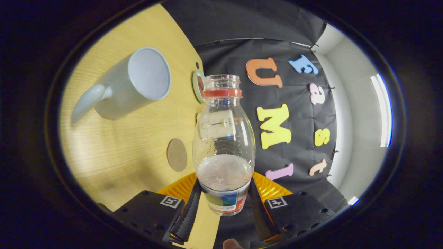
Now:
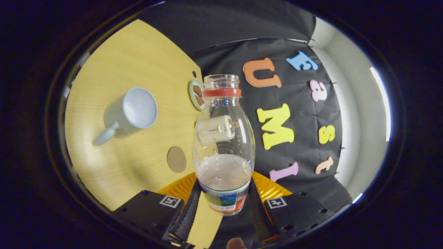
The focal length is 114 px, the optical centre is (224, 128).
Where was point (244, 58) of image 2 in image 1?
[247, 56]
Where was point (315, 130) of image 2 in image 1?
[311, 132]
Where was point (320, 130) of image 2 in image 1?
[316, 133]
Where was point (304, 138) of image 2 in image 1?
[301, 140]
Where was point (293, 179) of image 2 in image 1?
[289, 180]
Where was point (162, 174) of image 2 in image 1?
[162, 171]
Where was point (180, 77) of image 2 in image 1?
[184, 64]
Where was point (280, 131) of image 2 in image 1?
[278, 131]
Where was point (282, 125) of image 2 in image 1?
[280, 125]
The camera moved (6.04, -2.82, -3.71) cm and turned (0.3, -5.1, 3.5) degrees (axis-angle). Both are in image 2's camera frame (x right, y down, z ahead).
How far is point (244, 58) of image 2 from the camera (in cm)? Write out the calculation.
In image 1: (247, 56)
Lens distortion: too large to triangulate
Depth ≈ 84.0 cm
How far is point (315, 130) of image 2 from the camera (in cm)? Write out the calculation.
In image 1: (311, 132)
Lens distortion: too large to triangulate
Depth ≈ 84.0 cm
